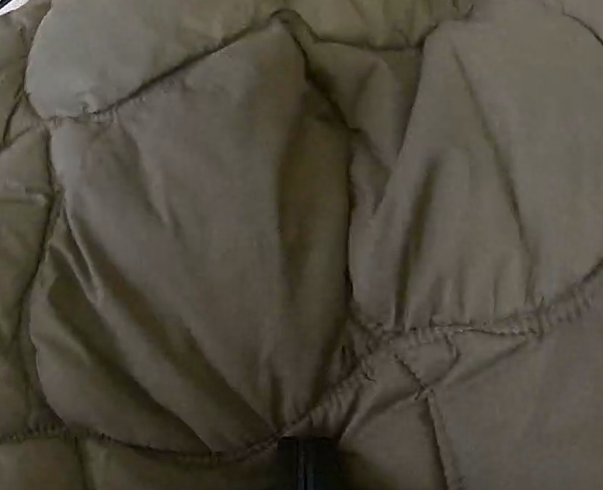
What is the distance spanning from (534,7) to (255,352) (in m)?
0.132

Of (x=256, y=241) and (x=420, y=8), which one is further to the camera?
(x=420, y=8)

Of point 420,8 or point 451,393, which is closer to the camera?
point 451,393

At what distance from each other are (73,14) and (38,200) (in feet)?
0.196

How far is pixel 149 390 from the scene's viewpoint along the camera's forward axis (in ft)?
0.343

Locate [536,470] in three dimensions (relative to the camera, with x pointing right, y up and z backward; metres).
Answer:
(0.050, -0.045, -0.083)

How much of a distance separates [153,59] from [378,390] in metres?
0.100

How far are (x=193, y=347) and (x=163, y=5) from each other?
0.092 meters

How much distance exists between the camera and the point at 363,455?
0.100m

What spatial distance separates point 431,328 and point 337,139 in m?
0.053

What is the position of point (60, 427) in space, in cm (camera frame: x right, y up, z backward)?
(-6.2, -4.4, -10.4)

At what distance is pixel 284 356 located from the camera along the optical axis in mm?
108

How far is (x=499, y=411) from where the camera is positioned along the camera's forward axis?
0.307 feet

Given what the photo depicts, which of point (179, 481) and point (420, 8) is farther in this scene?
point (420, 8)

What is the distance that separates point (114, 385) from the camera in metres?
0.103

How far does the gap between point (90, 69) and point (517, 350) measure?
13.1 centimetres

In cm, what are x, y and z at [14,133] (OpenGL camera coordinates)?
(-8.7, 3.8, -12.6)

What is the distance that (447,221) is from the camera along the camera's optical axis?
0.110m

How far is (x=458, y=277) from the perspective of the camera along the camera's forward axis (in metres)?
0.108

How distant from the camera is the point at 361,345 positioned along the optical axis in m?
0.113

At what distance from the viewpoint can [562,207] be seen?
0.328 ft
